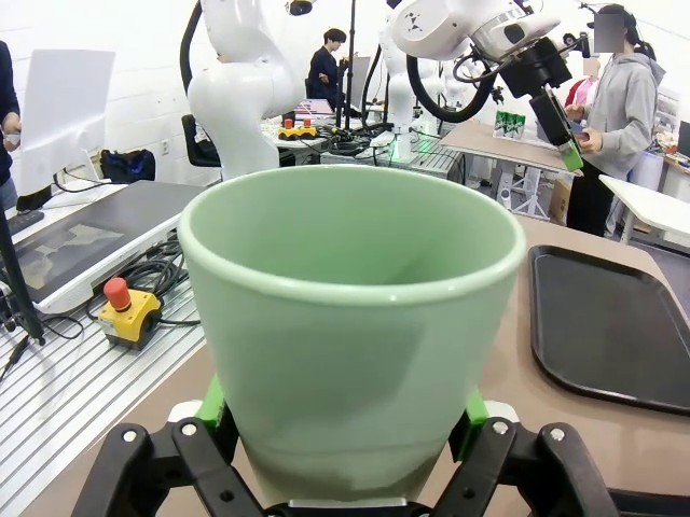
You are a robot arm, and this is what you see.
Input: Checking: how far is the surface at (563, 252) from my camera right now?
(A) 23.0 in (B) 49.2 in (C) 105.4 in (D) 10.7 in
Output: (A) 23.0 in
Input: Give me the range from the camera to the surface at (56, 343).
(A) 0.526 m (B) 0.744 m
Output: (A) 0.526 m
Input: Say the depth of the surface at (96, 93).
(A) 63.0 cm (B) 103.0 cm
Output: (B) 103.0 cm
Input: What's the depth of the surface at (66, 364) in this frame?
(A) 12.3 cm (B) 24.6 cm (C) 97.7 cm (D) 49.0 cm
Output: (D) 49.0 cm
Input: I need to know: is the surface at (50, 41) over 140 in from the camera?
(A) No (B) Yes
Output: (A) No
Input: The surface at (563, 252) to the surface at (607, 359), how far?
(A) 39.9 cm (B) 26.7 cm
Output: (B) 26.7 cm
